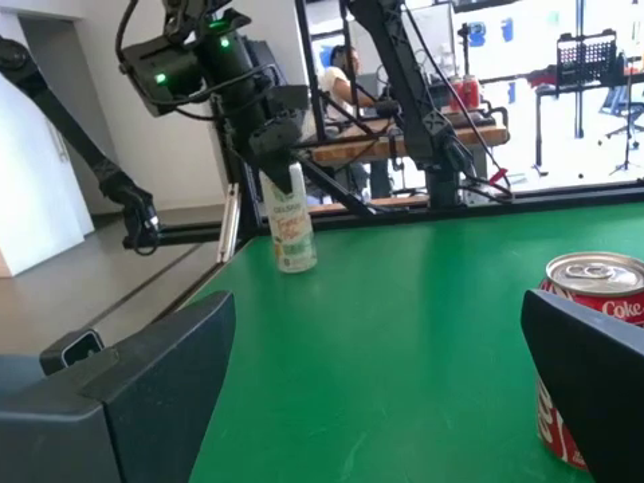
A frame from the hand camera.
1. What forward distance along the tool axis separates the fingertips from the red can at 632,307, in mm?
About 86 mm.
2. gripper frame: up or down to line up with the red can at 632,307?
Down.
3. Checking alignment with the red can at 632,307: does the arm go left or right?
Right.
